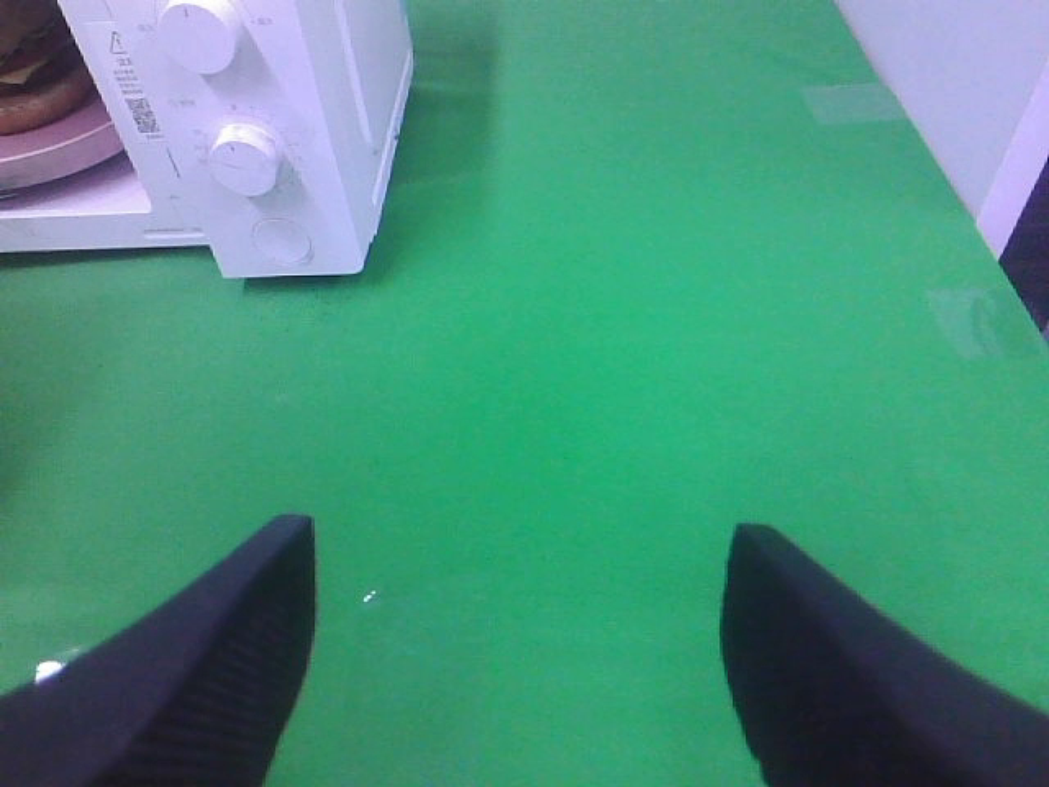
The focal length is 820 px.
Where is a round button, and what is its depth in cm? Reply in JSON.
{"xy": [199, 31], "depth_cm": 39.2}
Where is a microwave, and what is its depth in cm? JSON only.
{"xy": [231, 127], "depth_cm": 44.3}
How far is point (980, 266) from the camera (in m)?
0.51
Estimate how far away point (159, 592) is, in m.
0.40
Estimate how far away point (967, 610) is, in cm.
36.7
